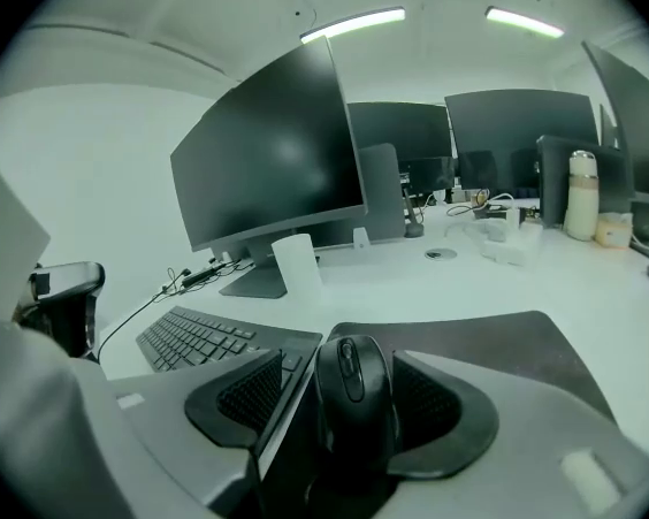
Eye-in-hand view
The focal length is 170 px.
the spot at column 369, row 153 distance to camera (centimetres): 36.5
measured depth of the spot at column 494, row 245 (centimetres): 23.3
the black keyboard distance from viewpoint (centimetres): 21.6
